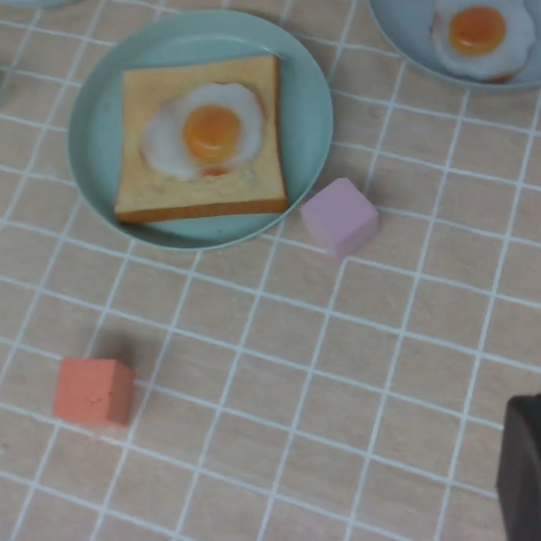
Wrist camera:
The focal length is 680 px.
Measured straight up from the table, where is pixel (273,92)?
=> 0.021 m.
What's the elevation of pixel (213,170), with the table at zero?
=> 0.023 m.
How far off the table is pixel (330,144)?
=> 0.000 m.
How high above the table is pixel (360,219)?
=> 0.034 m.
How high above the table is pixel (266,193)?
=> 0.023 m.
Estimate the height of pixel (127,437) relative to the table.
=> 0.000 m.
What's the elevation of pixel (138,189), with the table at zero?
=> 0.022 m.
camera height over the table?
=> 0.425 m.
